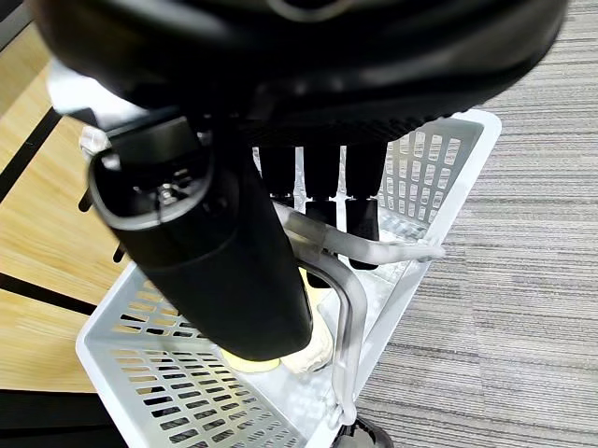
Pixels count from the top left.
- lens-to-point (471, 404) distance: 49cm
- point (503, 219) depth: 64cm
- point (163, 373) depth estimate: 30cm
- sensor-to-point (238, 408) distance: 33cm
